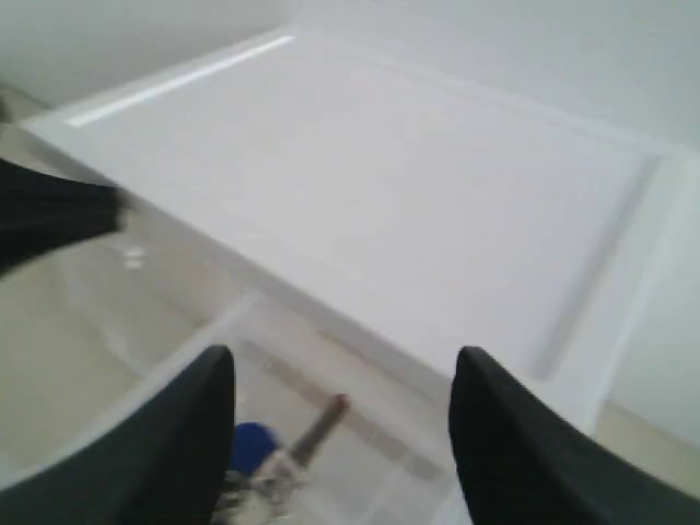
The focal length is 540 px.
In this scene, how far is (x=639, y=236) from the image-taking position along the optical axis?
0.285 meters

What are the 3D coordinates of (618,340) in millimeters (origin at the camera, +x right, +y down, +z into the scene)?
(114, 42, 230)

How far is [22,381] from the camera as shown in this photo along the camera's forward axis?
449 mm

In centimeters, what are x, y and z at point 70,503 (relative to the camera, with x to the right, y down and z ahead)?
(-3.1, 3.0, 6.1)

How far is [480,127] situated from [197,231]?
0.674 feet

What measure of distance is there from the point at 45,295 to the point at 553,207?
46.9 centimetres

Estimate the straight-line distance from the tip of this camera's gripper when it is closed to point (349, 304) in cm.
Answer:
11.3

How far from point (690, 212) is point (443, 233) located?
20.9 centimetres

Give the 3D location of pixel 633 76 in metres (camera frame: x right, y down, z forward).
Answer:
(0.182, -0.105, 0.348)

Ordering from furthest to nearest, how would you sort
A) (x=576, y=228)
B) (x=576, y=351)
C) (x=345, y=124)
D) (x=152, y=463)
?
(x=345, y=124)
(x=576, y=228)
(x=576, y=351)
(x=152, y=463)

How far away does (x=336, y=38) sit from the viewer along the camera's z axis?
464mm

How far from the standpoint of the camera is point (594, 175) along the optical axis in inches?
12.97

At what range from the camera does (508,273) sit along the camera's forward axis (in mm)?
257

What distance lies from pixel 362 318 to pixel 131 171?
0.156 m

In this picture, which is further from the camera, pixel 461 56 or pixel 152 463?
pixel 461 56

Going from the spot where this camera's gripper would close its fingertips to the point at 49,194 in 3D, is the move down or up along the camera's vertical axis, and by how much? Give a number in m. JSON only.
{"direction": "up", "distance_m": 0.054}

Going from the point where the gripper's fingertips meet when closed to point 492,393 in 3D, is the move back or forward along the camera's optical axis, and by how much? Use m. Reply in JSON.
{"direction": "back", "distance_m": 0.026}

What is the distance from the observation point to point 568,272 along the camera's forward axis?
26.1 cm

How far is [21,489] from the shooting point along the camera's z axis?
0.065 m

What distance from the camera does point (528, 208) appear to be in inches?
11.79

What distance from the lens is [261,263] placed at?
24.9 cm

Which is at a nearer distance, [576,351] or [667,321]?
[576,351]

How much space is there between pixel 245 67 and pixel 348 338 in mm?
259

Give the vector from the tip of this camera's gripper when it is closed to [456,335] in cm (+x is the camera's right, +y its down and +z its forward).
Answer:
(4.6, 0.8, 10.4)

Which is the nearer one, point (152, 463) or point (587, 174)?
point (152, 463)

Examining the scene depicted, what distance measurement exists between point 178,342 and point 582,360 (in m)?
0.258

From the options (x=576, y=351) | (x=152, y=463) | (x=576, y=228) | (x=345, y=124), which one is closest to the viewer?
(x=152, y=463)
